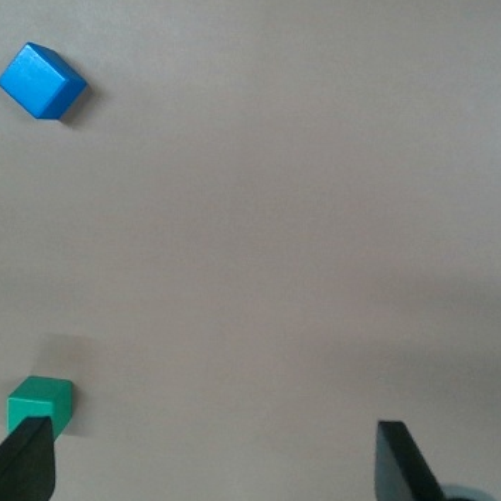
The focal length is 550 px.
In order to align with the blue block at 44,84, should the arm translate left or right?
Left
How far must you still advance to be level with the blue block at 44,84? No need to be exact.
35 centimeters
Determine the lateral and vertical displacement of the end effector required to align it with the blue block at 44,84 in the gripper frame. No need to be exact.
18 centimeters left / 16 centimeters up
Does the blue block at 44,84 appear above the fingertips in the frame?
Yes
